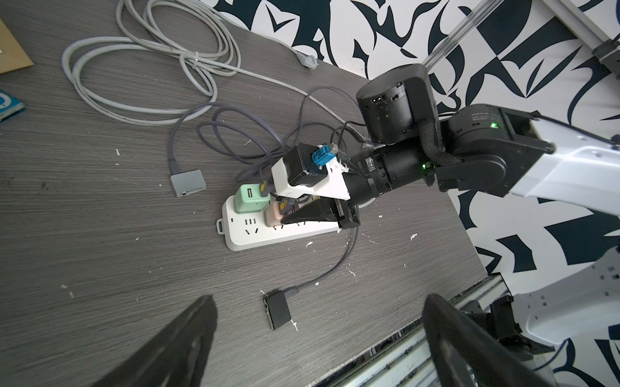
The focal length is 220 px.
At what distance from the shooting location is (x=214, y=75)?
1.421 feet

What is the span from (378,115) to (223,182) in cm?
26.1

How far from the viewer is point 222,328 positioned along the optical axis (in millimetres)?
273

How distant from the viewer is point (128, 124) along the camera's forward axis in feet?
1.029

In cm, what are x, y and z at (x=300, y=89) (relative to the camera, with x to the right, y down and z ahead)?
(-3.9, -23.9, 56.7)

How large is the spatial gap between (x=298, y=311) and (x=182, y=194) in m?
0.236

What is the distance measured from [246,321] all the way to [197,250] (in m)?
0.112

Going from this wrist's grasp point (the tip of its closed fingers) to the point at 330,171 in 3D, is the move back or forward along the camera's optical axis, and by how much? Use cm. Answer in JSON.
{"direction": "forward", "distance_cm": 13.5}

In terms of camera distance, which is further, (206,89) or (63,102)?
(206,89)

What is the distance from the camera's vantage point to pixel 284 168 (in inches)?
8.27

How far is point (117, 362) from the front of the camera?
21.8cm

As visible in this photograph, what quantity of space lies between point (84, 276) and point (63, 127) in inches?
7.07

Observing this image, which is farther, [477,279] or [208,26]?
[477,279]

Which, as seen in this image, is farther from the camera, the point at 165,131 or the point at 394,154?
the point at 165,131

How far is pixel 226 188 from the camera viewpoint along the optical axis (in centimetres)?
35.1

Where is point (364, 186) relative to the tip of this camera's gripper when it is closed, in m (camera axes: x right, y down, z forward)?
(0.059, -0.050, 0.167)

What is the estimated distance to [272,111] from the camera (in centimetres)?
48.0

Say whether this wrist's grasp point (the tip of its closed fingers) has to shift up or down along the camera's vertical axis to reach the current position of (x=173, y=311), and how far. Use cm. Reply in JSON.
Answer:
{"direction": "down", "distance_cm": 8.8}

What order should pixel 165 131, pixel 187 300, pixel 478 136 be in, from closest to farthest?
pixel 478 136
pixel 187 300
pixel 165 131

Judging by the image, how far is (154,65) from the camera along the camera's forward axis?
1.217 ft

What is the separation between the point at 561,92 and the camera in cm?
58.0

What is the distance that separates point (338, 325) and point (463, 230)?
563 millimetres

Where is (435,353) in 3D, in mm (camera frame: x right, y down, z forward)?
(49, 64, 88)

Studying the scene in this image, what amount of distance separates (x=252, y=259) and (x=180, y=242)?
100 mm

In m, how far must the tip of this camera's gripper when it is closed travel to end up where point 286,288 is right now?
0.264

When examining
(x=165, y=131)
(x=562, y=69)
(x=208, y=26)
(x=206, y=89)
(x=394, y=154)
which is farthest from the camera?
(x=562, y=69)

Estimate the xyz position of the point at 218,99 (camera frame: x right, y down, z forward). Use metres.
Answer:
(-0.187, -0.158, 0.416)
